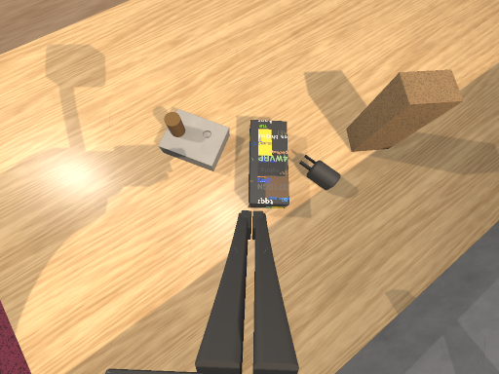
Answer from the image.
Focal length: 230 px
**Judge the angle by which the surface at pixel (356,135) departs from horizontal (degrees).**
around 90°

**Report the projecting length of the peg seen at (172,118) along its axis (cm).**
around 3.0 cm

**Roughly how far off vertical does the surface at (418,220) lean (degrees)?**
around 90°

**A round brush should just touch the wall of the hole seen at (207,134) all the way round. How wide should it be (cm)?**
around 1.2 cm

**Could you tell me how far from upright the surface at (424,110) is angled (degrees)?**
around 0°

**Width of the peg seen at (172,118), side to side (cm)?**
around 2.0 cm

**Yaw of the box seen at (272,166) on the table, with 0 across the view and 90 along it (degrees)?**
around 89°

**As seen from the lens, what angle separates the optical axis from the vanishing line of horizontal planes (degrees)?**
around 75°

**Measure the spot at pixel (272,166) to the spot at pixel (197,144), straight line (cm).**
around 10.9 cm

